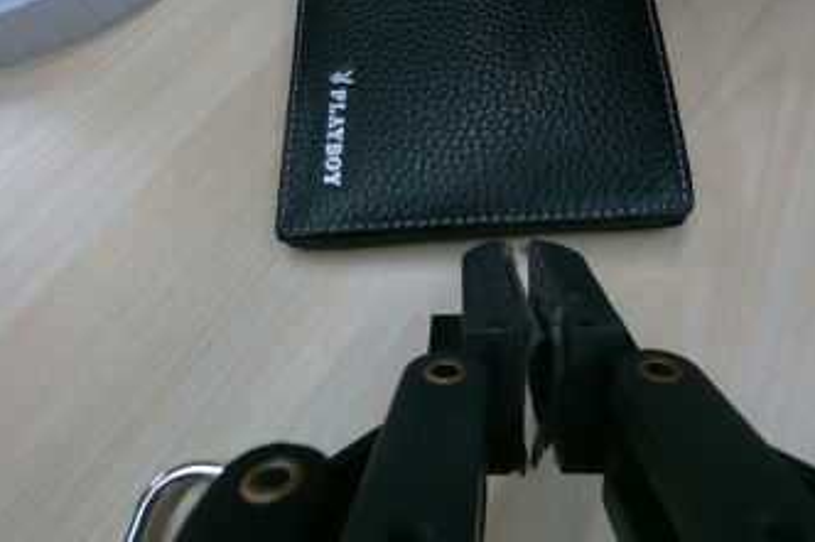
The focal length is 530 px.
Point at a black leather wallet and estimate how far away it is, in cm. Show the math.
Pixel: (484, 109)
Opposite edges: (290, 99), (673, 99)
Span in the image = 673 − 290 = 383 px
Physical span ≈ 9.6 cm
Distance from the camera = focal length × physical span ÷ span in the image = 530 × 9.6 ÷ 383 = 13.3 cm
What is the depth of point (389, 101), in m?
0.13
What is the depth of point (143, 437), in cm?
11.4
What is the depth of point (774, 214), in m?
0.13
